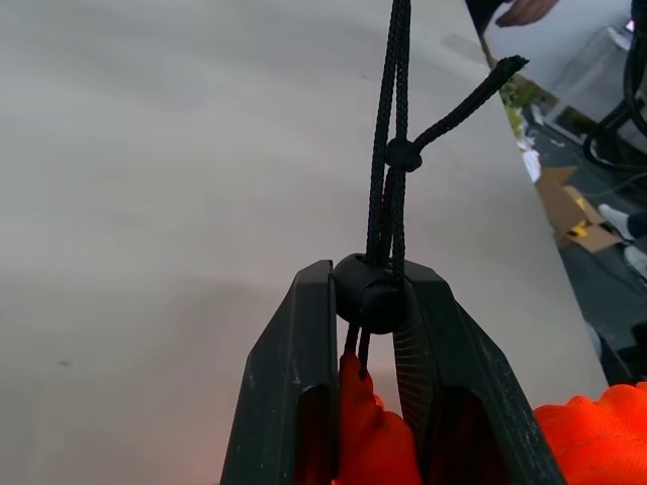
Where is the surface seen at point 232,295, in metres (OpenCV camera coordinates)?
(-0.031, 0.017, 0.133)

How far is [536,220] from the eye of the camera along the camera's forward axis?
9.96 inches

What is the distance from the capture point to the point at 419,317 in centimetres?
7.5

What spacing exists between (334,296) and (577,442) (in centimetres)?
6.5

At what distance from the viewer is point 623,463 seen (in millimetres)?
82

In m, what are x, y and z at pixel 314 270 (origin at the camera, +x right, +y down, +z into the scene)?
(-0.002, 0.006, 0.091)

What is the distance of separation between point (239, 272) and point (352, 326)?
6.3cm

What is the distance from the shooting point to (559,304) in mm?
210

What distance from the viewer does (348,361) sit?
0.277ft

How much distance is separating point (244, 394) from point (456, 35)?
45.4 cm

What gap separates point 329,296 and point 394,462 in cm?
3.1

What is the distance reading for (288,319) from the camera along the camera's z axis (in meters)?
0.07

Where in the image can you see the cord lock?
(367, 292)

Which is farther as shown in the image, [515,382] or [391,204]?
[391,204]

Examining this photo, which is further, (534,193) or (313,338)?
(534,193)

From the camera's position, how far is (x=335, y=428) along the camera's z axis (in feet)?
0.20

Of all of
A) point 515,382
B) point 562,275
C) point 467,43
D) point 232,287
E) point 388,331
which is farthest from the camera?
point 467,43

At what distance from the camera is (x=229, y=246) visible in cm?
14.6
